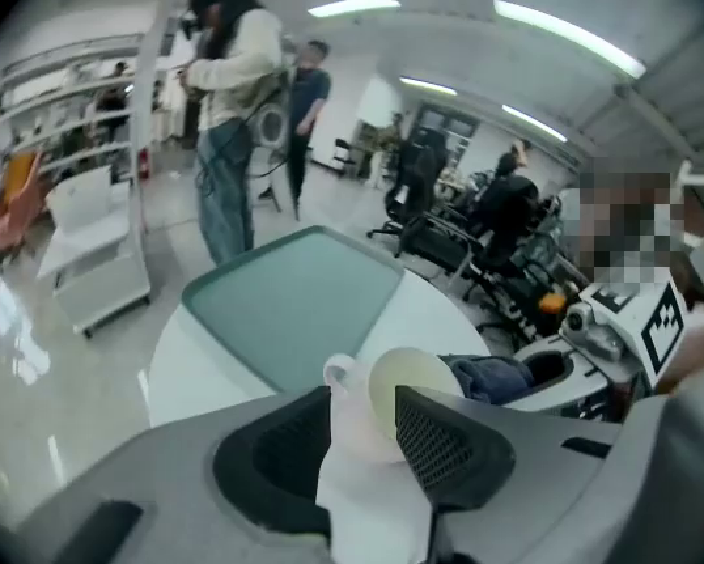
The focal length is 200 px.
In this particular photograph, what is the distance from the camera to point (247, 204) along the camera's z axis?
2.917 feet

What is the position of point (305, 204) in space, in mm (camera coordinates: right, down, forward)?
(-550, -910, 2245)

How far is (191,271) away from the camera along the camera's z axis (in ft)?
3.573

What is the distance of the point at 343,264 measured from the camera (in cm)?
38.8

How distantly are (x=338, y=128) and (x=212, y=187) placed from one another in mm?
3613

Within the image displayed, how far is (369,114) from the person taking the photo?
10.072 ft

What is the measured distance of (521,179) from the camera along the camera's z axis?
3.429 feet

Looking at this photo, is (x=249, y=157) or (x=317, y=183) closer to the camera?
(x=249, y=157)

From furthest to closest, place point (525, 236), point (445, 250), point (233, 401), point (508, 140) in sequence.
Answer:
point (508, 140) > point (525, 236) > point (445, 250) > point (233, 401)

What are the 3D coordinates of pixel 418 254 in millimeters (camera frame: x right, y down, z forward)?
(391, -166, 1136)

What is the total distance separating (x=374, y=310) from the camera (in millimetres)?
314

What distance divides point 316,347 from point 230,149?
83.1cm

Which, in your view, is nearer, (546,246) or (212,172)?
(212,172)

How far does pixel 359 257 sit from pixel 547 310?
1380 mm

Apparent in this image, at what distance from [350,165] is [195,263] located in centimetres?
315.5

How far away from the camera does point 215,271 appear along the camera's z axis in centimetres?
27.3

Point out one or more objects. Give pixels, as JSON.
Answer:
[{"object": "mug", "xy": [397, 384]}]

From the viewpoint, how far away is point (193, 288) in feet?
0.787
